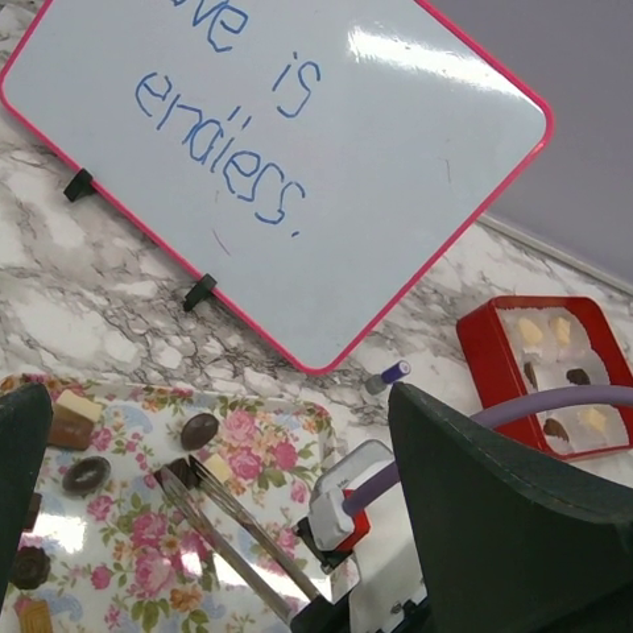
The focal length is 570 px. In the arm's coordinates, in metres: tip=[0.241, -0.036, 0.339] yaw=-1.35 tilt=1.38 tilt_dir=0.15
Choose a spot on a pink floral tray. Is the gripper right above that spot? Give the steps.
Pink floral tray: pixel (136, 579)
Spot straight below the gripper: (67, 549)
Offset right in the image ≈ 0.052 m
Offset up in the image ≈ -0.019 m
Image right, in the arm's axes = (cos(yaw), sin(yaw)) = (cos(-1.35), sin(-1.35)) = (0.219, -0.976)
Image up, in the arm's axes = (-sin(yaw), cos(yaw)) = (0.976, 0.219)
Move = offset right × image right + offset up × image up = 0.052 × (0.219, -0.976) + (-0.019) × (0.976, 0.219) = (-0.007, -0.055) m
Target = tip + move = (0.241, -0.036) + (-0.007, -0.055) = (0.234, -0.091) m
Distance to move = √((-0.007)² + (-0.055)²) = 0.055 m
Lined up (within 0.02 m)? 0.055 ≥ 0.02, so no
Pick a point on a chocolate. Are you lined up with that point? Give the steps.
Chocolate: pixel (199, 431)
Spot straight below the gripper: (67, 549)
Offset right in the image ≈ 0.092 m
Offset up in the image ≈ 0.093 m
Image right, in the arm's axes = (cos(yaw), sin(yaw)) = (cos(-1.35), sin(-1.35)) = (0.219, -0.976)
Image up, in the arm's axes = (-sin(yaw), cos(yaw)) = (0.976, 0.219)
Move = offset right × image right + offset up × image up = 0.092 × (0.219, -0.976) + 0.093 × (0.976, 0.219) = (0.111, -0.069) m
Target = tip + move = (0.241, -0.036) + (0.111, -0.069) = (0.352, -0.105) m
Distance to move = √(0.111² + (-0.069)²) = 0.131 m
Lined up (within 0.02 m)? 0.131 ≥ 0.02, so no
